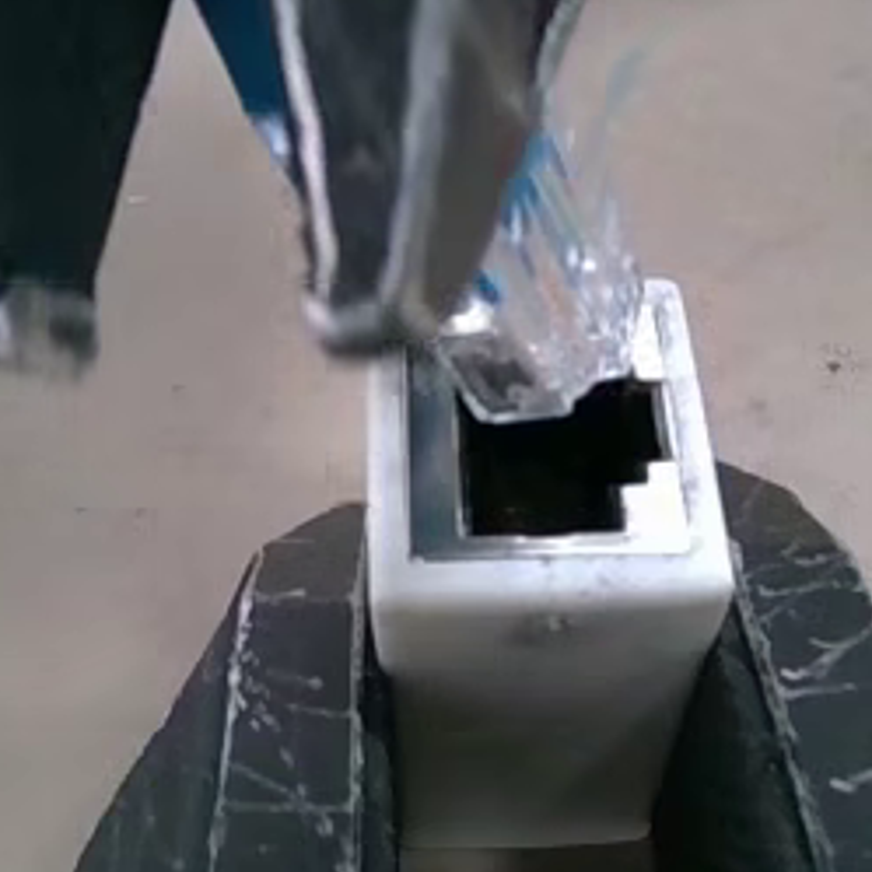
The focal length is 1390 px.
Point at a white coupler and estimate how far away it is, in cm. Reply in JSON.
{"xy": [537, 611], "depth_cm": 6.8}
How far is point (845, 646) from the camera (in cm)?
6.9
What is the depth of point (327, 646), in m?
0.071
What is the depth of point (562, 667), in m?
0.071
